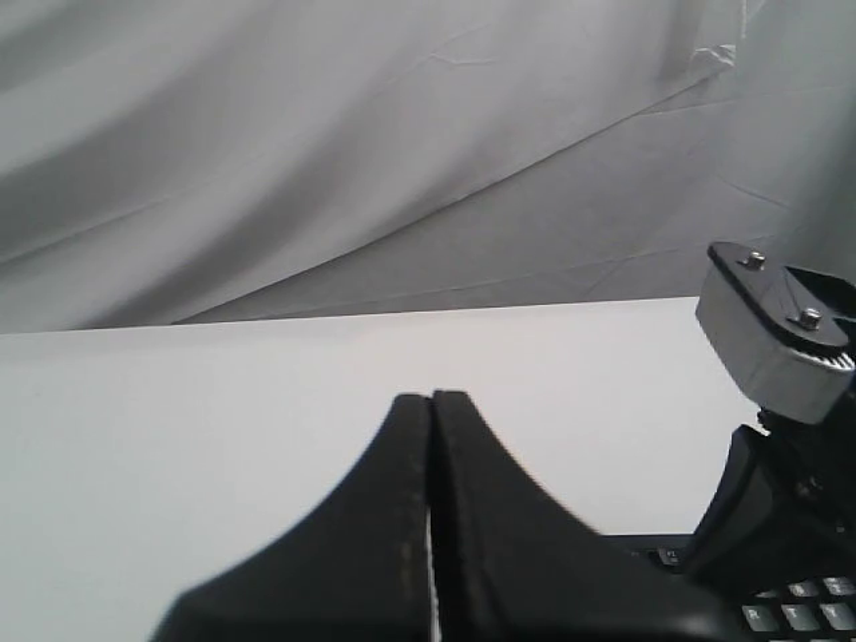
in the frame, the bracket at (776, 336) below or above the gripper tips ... above
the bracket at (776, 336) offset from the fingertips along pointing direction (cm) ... 2
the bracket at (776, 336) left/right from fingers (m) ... 0.07 to the right
